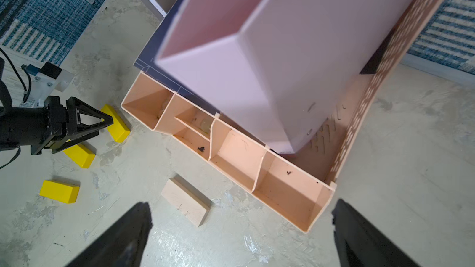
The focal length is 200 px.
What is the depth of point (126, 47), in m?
0.519
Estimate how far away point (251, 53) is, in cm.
5.3
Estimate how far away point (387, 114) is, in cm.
30.3
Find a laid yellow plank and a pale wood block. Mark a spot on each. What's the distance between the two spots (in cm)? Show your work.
Laid yellow plank: pixel (57, 191), depth ≈ 41.9 cm
Pale wood block: pixel (193, 208), depth ≈ 33.1 cm
Offset in the image plane ≈ 30.8 cm
Depth offset = 41.9 − 33.1 = 8.8 cm
Distance = √(offset in the image plane² + depth offset²) = √(30.8² + 8.8²) = 32.0 cm
